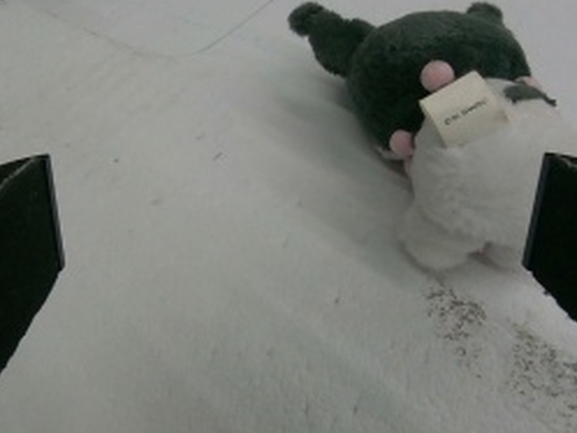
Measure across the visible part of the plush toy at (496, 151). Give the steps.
True span: about 6.2 cm
Opposite edges: (427, 265), (534, 89)
Span in pixels = sqrt((534 - 427)^2 + (265 - 89)^2) = 206 px
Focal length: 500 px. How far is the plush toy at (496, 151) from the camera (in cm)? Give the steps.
Distance from the camera = focal length * true span / span in pixels = 500 * 6.2 / 206 = 15.0 cm
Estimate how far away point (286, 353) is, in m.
0.15
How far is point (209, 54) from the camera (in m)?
0.27
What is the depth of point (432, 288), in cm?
16.3
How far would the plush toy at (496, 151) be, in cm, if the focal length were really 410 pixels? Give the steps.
Distance from the camera = focal length * true span / span in pixels = 410 * 6.2 / 206 = 12.3 cm
